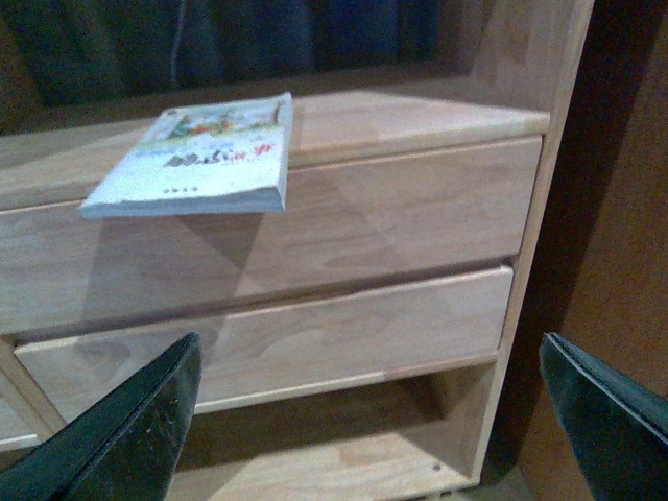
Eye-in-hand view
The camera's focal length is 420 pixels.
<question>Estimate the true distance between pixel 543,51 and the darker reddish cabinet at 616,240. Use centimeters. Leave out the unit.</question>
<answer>23</answer>
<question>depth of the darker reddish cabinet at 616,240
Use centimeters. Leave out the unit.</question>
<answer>46</answer>
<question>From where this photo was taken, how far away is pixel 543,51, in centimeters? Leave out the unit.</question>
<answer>36</answer>
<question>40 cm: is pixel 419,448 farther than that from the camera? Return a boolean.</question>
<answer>True</answer>
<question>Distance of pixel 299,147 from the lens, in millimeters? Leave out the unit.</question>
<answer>359</answer>
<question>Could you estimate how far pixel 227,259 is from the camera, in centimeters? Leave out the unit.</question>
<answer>40</answer>
